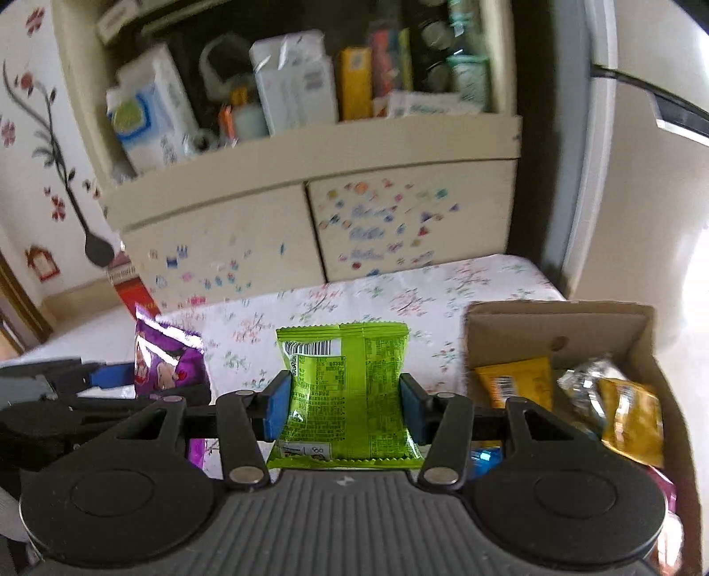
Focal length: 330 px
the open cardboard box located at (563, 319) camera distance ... 22.7 centimeters
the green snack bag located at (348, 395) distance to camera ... 13.0 centimeters
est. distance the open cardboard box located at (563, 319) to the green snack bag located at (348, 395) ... 20.4 centimeters
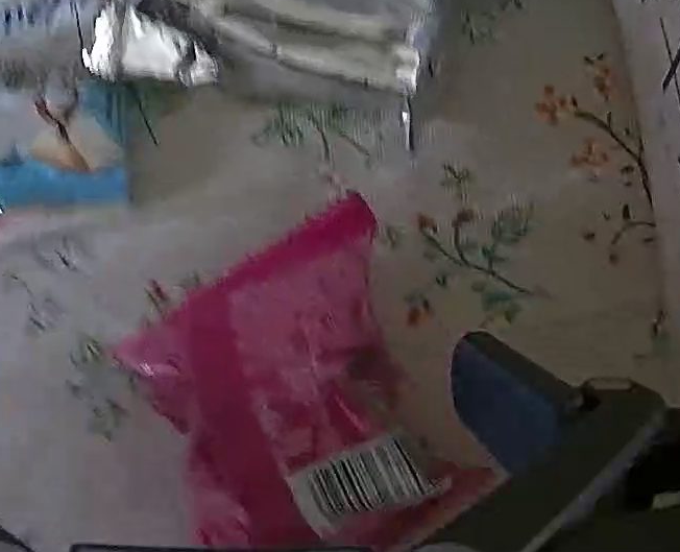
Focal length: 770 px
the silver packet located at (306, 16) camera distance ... 18.0 centimeters
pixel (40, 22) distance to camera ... 20.7 centimeters
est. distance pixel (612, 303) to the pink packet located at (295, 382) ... 8.1 centimeters
